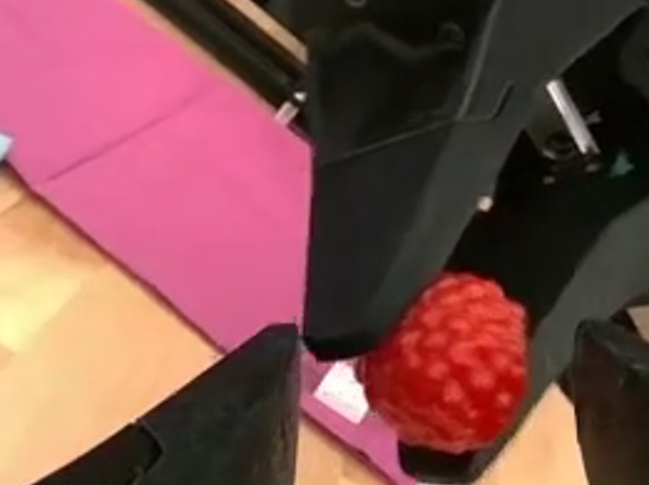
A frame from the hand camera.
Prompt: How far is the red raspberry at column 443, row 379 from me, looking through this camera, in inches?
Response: 4.1 in

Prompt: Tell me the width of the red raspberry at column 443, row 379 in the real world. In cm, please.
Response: 2.5 cm

